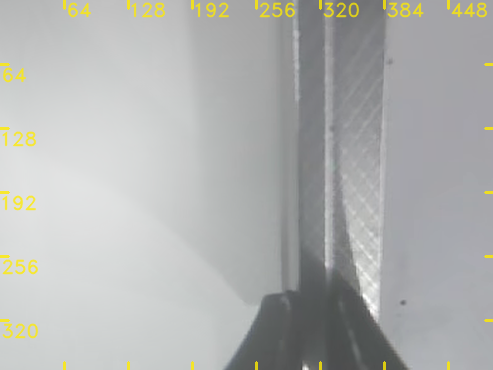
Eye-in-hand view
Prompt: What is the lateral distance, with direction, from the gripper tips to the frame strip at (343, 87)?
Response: 0.5cm right

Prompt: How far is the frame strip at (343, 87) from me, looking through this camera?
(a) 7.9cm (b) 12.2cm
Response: b

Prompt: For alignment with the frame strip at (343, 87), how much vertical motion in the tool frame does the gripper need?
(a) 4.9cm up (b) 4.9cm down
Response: a

